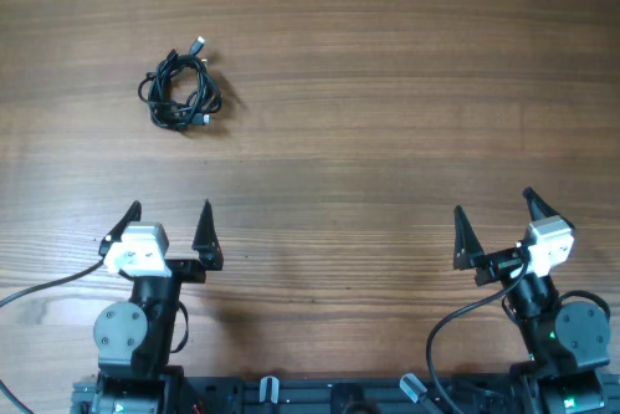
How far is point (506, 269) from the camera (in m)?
0.672
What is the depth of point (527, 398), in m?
0.648
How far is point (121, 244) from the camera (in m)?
0.720
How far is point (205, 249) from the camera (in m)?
0.691
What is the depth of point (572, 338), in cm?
58.3
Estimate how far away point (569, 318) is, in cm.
58.9
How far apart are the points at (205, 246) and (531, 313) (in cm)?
39.5
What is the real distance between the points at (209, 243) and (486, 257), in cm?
33.4
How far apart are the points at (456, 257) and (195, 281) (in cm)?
33.7
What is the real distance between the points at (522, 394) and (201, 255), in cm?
41.8
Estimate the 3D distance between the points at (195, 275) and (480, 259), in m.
0.346
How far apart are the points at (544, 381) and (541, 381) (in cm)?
0.4
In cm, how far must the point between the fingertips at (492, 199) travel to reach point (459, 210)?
5.2
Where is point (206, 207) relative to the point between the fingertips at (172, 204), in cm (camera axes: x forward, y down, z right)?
-1.7, 0.3, 5.0
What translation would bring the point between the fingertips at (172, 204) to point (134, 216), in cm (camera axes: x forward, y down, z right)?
0.1, 1.7, -5.0
